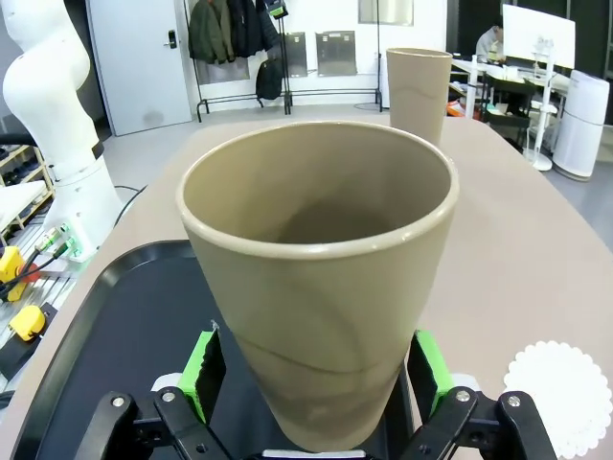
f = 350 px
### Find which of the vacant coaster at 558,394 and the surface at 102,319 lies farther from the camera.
The surface at 102,319.

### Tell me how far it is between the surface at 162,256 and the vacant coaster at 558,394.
36.6 centimetres.

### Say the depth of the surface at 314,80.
357.5 centimetres.

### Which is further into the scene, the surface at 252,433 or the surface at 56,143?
The surface at 56,143.

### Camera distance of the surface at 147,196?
44.4 centimetres.

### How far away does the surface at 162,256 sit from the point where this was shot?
32.8 centimetres.

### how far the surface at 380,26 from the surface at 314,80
96.3 centimetres.

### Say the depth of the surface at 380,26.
323.2 centimetres.

